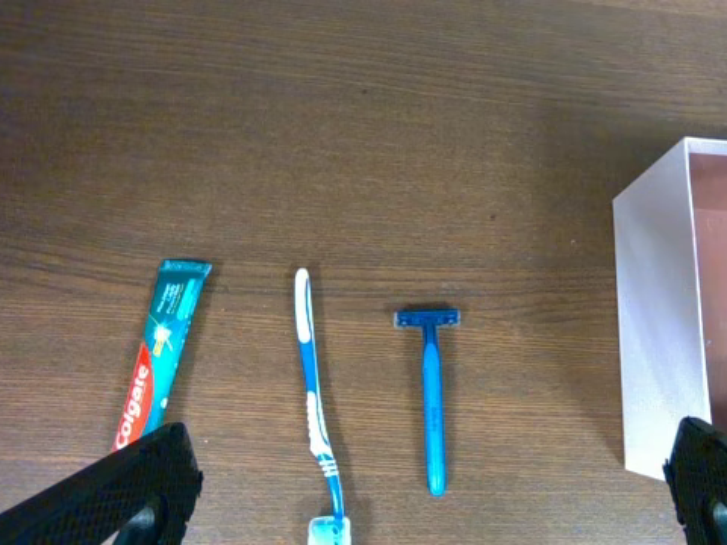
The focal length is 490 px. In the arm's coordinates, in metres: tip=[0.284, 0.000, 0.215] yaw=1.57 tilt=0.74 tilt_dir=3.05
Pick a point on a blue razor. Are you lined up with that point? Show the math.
Blue razor: pixel (411, 318)
Where the gripper would land, going straight down: (403, 425)
Gap right in the picture ≈ 0.002 m
Gap up in the picture ≈ 0.067 m
Picture right, in the arm's axes = (cos(yaw), sin(yaw)) = (cos(1.57), sin(1.57)) = (0.001, 1.000)
Picture up, in the arm's axes = (-sin(yaw), cos(yaw)) = (-1.000, 0.001)
Move = gap right × picture right + gap up × picture up = 0.002 × (0.001, 1.000) + 0.067 × (-1.000, 0.001) = (-0.067, 0.002) m
Target = tip + move = (0.284, 0.000) + (-0.067, 0.002) = (0.217, 0.002) m
Distance to move = √((-0.067)² + 0.002²) = 0.067 m
Lined up (within 0.02 m)? 0.067 ≥ 0.02, so no
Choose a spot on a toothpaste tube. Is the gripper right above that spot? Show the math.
Toothpaste tube: pixel (182, 277)
Where the gripper would land, going straight down: (403, 425)
Gap right in the picture ≈ -0.144 m
Gap up in the picture ≈ 0.088 m
Picture right, in the arm's axes = (cos(yaw), sin(yaw)) = (cos(1.57), sin(1.57)) = (0.001, 1.000)
Picture up, in the arm's axes = (-sin(yaw), cos(yaw)) = (-1.000, 0.001)
Move = gap right × picture right + gap up × picture up = -0.144 × (0.001, 1.000) + 0.088 × (-1.000, 0.001) = (-0.088, -0.144) m
Target = tip + move = (0.284, 0.000) + (-0.088, -0.144) = (0.196, -0.144) m
Distance to move = √((-0.088)² + (-0.144)²) = 0.169 m
Lined up (within 0.02 m)? 0.169 ≥ 0.02, so no
